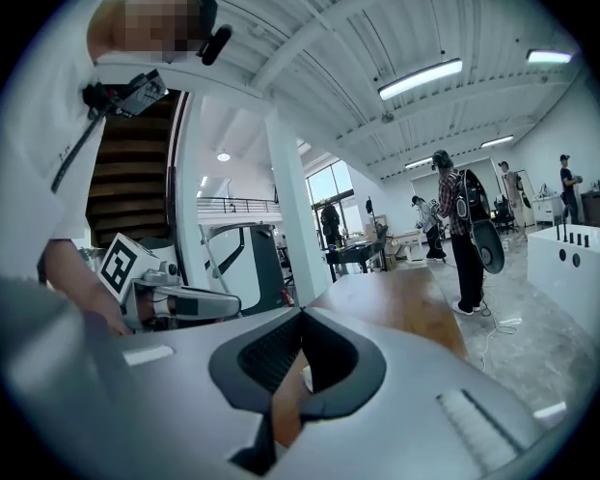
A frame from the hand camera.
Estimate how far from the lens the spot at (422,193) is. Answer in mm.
4054 millimeters
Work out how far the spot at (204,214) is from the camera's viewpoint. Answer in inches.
229.7 inches
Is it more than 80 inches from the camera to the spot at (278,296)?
nope
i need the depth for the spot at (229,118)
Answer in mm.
3581 millimeters
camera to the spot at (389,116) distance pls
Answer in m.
1.459 meters
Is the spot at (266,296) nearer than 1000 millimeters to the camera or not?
nope
